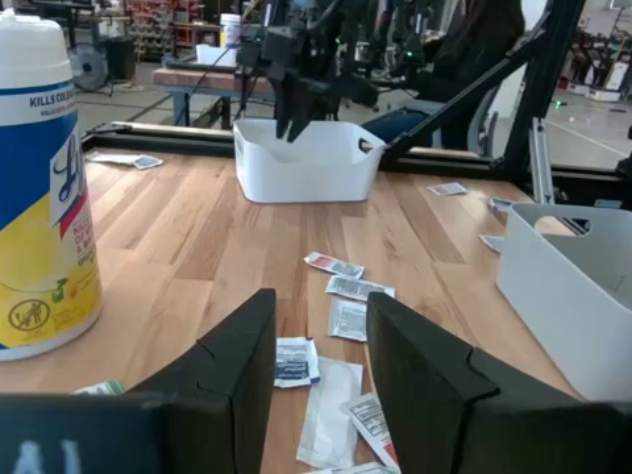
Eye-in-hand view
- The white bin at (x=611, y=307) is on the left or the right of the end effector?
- Right
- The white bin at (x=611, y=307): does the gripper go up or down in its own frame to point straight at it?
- Down
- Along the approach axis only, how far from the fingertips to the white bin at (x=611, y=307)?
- About 14.4 cm
